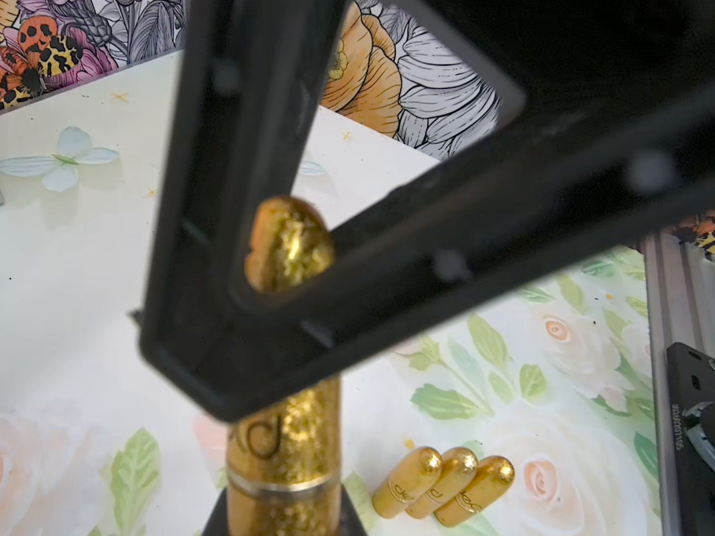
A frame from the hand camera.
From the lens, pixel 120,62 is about 59 centimeters away.
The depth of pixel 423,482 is 23 centimeters.
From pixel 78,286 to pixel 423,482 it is 29 centimeters.
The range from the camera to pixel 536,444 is 34 centimeters.
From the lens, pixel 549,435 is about 35 centimeters away.
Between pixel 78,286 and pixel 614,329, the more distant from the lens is pixel 614,329.
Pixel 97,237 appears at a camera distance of 35 centimeters.
